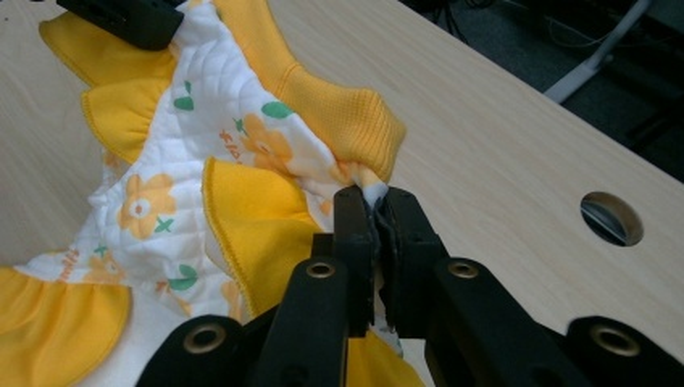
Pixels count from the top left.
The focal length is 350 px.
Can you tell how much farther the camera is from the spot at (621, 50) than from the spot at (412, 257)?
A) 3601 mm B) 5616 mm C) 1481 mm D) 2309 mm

C) 1481 mm

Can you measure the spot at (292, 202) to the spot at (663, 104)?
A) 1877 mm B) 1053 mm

A) 1877 mm

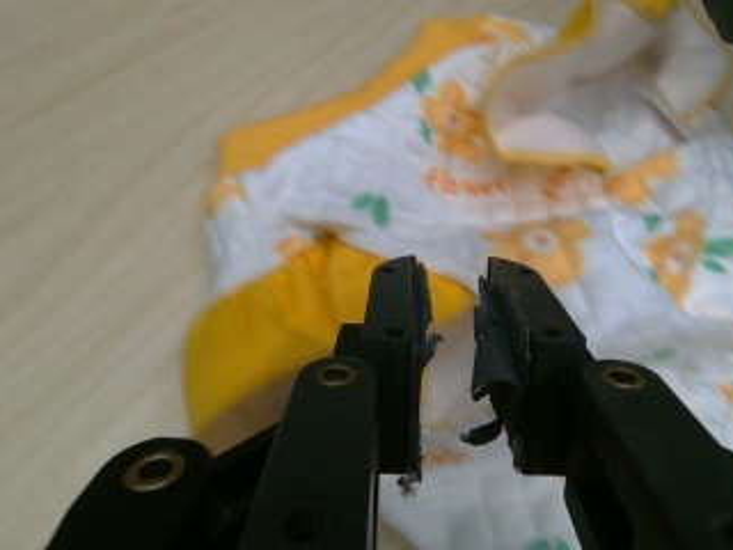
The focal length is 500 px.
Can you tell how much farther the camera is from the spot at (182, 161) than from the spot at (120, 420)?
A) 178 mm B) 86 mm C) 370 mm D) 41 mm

D) 41 mm

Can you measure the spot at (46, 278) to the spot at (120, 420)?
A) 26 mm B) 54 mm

B) 54 mm

